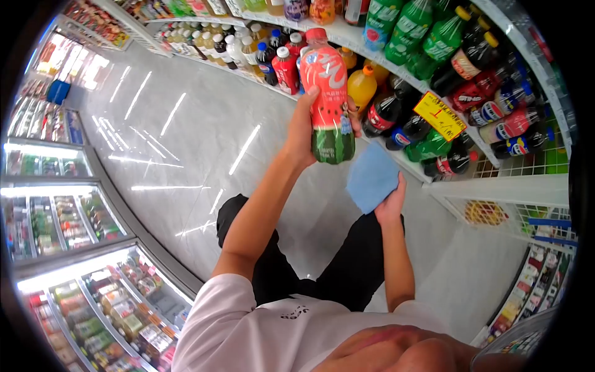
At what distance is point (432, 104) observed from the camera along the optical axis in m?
0.342

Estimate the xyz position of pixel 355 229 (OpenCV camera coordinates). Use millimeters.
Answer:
(197, 130, 564)

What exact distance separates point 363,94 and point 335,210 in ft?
1.779

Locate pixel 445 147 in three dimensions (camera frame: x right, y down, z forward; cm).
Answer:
(49.6, -13.2, 46.1)

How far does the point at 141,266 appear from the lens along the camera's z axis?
773 millimetres

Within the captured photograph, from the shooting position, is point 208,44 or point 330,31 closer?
point 330,31

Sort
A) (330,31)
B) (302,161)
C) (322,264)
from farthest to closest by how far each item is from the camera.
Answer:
(322,264) > (330,31) > (302,161)

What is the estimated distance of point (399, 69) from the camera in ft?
1.080

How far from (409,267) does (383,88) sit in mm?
541

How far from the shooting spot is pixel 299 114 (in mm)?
247

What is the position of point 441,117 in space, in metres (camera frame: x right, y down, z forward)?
(0.377, -0.179, 0.345)

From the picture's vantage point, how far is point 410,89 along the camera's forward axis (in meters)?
0.494

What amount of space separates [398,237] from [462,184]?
1.683 ft

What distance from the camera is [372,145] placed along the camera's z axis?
0.453m

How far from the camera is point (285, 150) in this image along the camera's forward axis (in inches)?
11.71

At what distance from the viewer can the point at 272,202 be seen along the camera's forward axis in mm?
327

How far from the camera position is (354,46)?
0.350 meters

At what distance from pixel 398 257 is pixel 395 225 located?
8.3cm

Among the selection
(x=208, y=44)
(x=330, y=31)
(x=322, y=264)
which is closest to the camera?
(x=330, y=31)

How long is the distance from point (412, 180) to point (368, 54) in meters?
0.643

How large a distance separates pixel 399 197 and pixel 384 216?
0.059 m

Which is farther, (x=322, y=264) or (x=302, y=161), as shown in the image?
(x=322, y=264)
